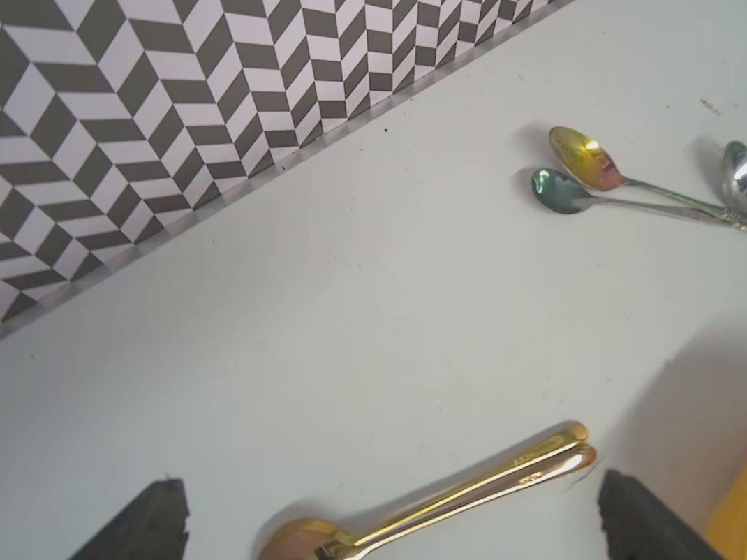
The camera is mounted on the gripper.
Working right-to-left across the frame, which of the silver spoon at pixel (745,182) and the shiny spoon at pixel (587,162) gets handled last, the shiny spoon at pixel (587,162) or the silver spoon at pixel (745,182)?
The shiny spoon
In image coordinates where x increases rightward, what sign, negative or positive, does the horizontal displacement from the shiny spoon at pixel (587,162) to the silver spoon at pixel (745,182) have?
Positive
